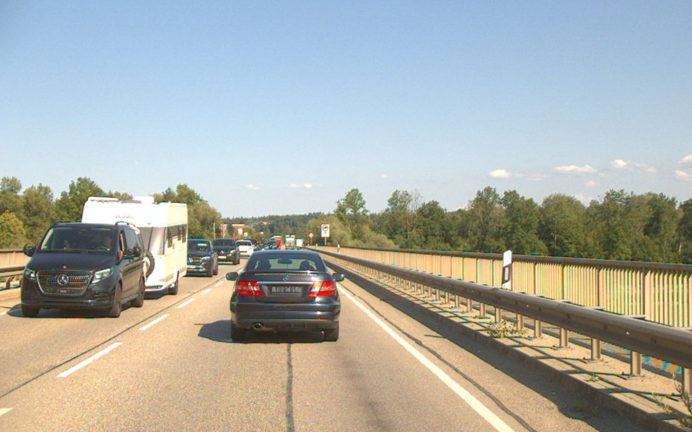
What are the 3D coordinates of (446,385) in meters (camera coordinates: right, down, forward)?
(1.03, 1.67, 10.12)

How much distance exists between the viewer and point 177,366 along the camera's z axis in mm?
11608

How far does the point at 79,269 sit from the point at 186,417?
460 inches

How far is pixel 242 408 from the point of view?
8.59 metres

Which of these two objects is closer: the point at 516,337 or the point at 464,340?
the point at 516,337

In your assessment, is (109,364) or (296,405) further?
(109,364)

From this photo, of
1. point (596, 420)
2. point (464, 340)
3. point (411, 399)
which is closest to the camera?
point (596, 420)

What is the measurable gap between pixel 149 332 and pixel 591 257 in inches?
280

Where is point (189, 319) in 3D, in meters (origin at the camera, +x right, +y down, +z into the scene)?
(-2.94, 1.86, 18.37)

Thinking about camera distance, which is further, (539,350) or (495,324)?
(495,324)

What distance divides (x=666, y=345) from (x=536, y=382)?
6.96 ft

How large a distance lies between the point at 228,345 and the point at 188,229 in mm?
18013

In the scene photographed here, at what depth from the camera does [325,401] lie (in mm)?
9105

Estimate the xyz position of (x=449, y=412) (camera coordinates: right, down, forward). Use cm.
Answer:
(89, 161, 845)

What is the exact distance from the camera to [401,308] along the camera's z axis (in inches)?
844

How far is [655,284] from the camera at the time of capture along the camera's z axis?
41.9 feet

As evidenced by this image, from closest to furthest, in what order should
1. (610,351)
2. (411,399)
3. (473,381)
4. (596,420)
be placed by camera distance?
(596,420)
(411,399)
(473,381)
(610,351)

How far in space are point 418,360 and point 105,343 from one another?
193 inches

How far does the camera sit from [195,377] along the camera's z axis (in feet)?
34.8

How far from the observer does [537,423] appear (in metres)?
8.13

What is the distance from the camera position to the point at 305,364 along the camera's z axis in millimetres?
11836

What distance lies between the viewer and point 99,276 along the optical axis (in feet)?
63.4

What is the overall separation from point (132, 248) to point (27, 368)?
942 centimetres
